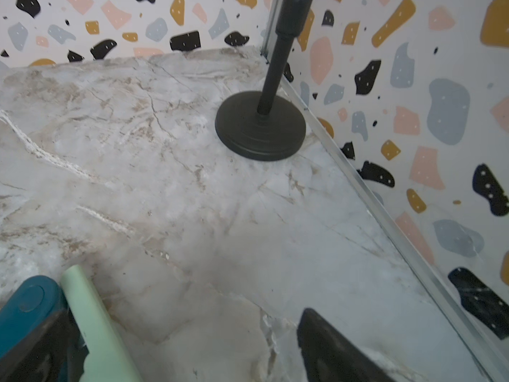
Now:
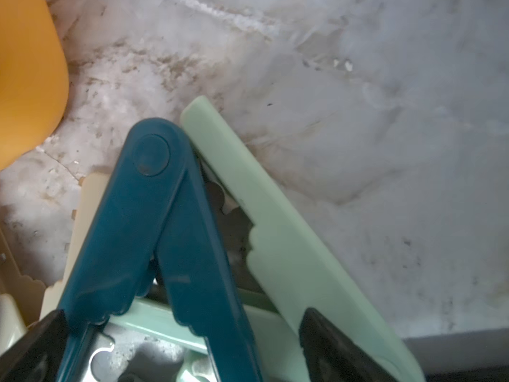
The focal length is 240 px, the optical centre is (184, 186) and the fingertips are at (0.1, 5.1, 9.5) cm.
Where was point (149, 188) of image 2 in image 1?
[21, 320]
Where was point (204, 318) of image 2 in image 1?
out of view
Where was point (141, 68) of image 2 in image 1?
[51, 243]
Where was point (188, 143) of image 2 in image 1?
[60, 293]
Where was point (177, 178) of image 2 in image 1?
[42, 315]
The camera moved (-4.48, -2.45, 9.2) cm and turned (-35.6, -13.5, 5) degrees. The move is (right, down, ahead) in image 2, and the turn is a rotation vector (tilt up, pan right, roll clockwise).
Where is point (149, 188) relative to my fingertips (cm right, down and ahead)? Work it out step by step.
Match in image 1: (21, 320)
Lens distortion: small, but non-square pixels can throw off triangulation
Depth ≈ 9.7 cm
Right of the camera = (x − centre x) × depth / focal length = (149 − 184) × 9.7 / 240 = -1.4 cm
Down from the camera = (y − centre y) × depth / focal length = (188 − 186) × 9.7 / 240 = 0.1 cm
Offset = (right, down, depth) − fingertips = (-1.4, 0.1, 9.7) − (0.1, 5.1, 9.5) = (-1.5, -5.0, 0.2) cm
Between the fingers? no
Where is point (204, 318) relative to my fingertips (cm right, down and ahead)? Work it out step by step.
Match in image 1: out of view, so can't triangulate
Depth ≈ 9.1 cm
Right of the camera ≈ 0.8 cm
Down from the camera ≈ 4.7 cm
Offset = (right, down, depth) − fingertips = (0.8, 4.7, 9.1) − (0.1, 5.1, 9.5) = (0.7, -0.4, -0.4) cm
Between the fingers? yes
